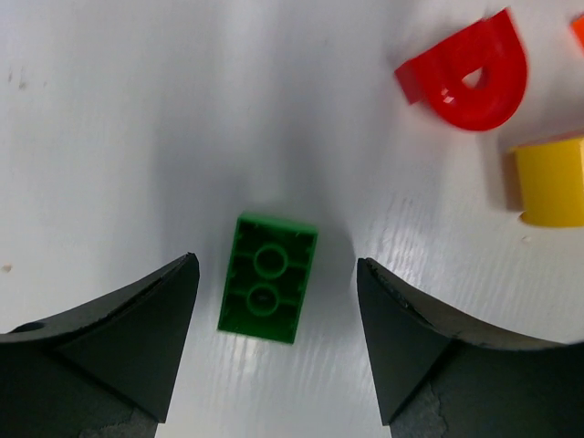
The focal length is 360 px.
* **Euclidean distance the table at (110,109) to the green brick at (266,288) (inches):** 4
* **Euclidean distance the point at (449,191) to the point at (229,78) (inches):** 4
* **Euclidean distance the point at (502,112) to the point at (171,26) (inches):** 5
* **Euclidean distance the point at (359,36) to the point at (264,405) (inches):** 7
